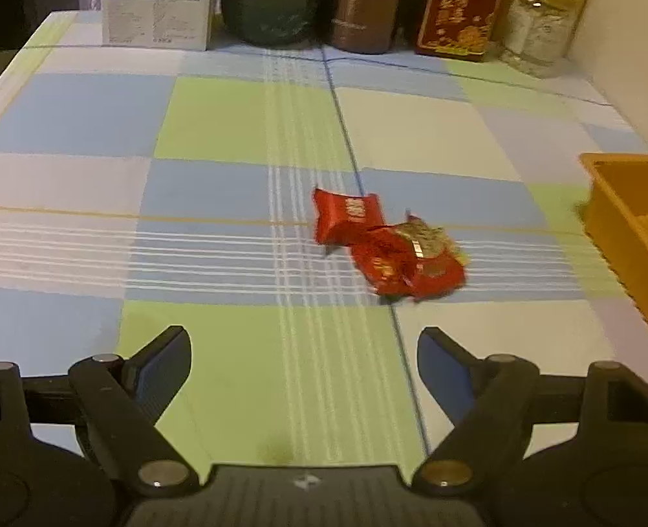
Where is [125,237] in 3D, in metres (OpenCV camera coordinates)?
(-0.141, -0.016, 0.325)

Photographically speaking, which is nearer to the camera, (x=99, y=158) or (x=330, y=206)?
(x=330, y=206)

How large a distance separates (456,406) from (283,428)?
0.167 m

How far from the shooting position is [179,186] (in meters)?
0.368

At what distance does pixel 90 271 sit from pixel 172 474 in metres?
0.274

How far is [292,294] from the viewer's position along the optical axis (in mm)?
321

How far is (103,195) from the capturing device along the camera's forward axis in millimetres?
346

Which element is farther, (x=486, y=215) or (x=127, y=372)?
(x=486, y=215)

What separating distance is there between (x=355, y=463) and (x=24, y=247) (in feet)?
0.863

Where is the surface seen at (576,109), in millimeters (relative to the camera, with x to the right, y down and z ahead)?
(361, -209, 597)

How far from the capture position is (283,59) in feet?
1.774

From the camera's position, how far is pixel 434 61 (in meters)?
0.605

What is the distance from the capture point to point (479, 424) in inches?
3.00

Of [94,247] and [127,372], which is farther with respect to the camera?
[94,247]

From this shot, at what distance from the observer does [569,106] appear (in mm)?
597

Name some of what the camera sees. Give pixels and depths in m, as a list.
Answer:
- checked cloth (215, 119): 0.436 m

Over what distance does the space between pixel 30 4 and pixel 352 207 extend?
2.136 feet

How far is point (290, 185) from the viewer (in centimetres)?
39.3
